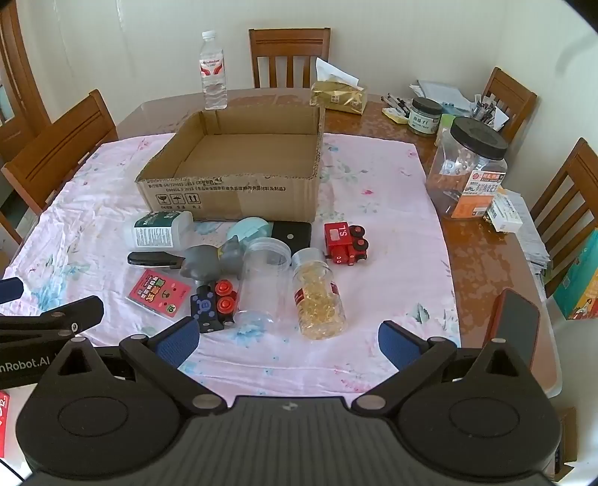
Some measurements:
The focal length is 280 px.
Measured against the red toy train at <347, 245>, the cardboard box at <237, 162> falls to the left in the image.
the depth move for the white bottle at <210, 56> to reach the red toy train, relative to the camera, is closer
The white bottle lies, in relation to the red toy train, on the left side of it in the image.
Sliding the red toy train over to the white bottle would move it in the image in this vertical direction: up.
